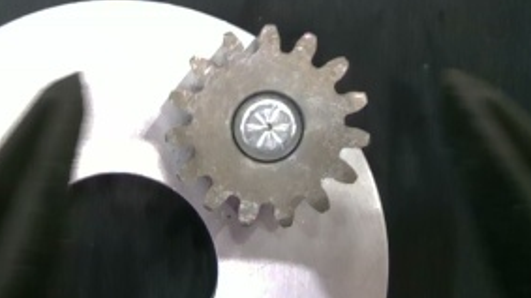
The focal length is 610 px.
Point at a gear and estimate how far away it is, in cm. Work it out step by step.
Position in the image: (267, 134)
Endpoints: (265, 204), (273, 26)
Size in the image = sqrt((273 - 265)**2 + (204 - 26)**2) = 178 px
Actual size ~ 3.4 cm
Distance = focal length * actual size / size in the image = 610 * 3.4 / 178 = 11.7 cm
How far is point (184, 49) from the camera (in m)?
0.152
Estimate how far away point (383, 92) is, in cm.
15.7
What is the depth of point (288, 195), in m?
0.118
